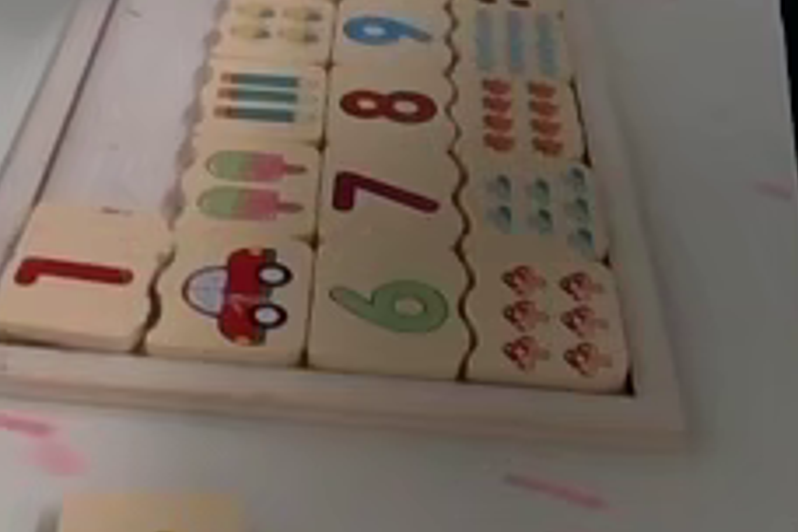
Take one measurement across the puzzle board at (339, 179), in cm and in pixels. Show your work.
True size ~ 13.2 cm
Edges: (10, 151), (638, 206)
Apparent size = sqrt((638 - 10)**2 + (206 - 151)**2) = 630 px
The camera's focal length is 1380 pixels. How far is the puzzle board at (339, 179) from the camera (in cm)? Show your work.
Depth = focal length * true size / apparent size = 1380 * 13.2 / 630 = 28.9 cm
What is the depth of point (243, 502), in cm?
21.9
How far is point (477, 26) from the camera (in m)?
0.339
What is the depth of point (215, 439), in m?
0.229
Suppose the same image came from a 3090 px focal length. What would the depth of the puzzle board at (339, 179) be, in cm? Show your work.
Depth = focal length * true size / apparent size = 3090 * 13.2 / 630 = 64.7 cm
